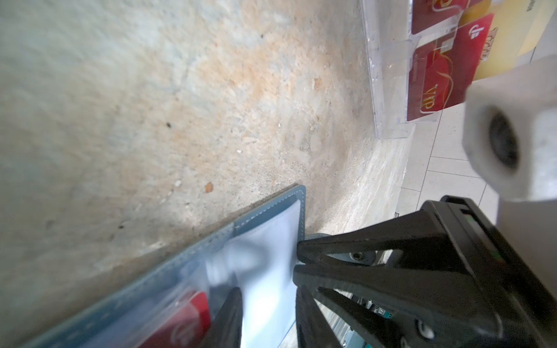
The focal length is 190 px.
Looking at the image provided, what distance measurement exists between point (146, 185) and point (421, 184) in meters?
0.712

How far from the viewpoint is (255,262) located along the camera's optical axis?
0.100 metres

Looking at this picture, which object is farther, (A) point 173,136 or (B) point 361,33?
(B) point 361,33

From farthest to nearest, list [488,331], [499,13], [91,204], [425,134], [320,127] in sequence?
[425,134], [499,13], [320,127], [488,331], [91,204]

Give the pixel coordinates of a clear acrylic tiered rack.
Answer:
[383, 99]

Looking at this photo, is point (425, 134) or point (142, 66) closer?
point (142, 66)

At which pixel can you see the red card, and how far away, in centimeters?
(193,316), 7.0 centimeters

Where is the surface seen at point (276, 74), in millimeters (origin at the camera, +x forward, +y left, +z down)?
(89, -4, -47)

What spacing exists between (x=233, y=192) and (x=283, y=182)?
0.120 ft

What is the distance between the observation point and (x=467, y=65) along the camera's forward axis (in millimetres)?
177

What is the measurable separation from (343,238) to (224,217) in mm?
73

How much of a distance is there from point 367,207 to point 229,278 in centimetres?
26.1

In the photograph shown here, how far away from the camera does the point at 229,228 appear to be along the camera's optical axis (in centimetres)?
8.4

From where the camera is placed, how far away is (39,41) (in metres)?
0.038

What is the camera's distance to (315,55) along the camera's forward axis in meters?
0.109

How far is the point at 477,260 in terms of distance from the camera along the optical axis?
0.285 feet

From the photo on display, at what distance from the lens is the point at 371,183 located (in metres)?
0.273

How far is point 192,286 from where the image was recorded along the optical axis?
0.073 m

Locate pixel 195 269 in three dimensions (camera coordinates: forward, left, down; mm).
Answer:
(73, 28, 30)
